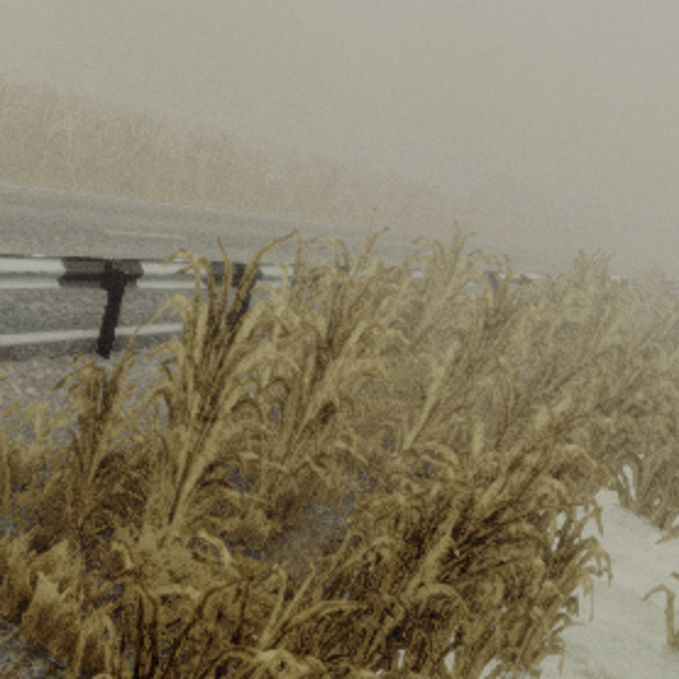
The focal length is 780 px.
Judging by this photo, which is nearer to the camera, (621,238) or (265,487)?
(265,487)

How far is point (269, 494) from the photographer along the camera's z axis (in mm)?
5351

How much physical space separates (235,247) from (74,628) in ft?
36.1

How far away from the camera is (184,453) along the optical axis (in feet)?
14.6

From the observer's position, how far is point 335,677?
4.08 m

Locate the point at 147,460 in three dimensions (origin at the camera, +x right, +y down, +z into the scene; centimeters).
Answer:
(-122, 76, 494)

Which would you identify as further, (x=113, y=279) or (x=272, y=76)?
(x=272, y=76)

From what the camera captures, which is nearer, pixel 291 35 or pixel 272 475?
pixel 272 475

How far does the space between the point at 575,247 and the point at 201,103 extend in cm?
2968

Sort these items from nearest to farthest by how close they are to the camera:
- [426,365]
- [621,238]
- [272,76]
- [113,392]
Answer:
[113,392] → [426,365] → [272,76] → [621,238]

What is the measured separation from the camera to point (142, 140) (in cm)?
2013

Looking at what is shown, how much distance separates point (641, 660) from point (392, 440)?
2.85 meters

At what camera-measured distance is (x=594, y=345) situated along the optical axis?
11.3 m

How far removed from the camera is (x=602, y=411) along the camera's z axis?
771cm

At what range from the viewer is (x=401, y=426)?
6.99 metres

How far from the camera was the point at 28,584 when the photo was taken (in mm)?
3817

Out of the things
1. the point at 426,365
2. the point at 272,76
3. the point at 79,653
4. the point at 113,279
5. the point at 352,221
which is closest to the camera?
the point at 79,653

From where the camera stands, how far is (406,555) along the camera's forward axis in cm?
429

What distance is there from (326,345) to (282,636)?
2.76 metres

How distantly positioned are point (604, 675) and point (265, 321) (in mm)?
3758

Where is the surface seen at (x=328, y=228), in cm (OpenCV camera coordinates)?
(-35, -319, 2204)
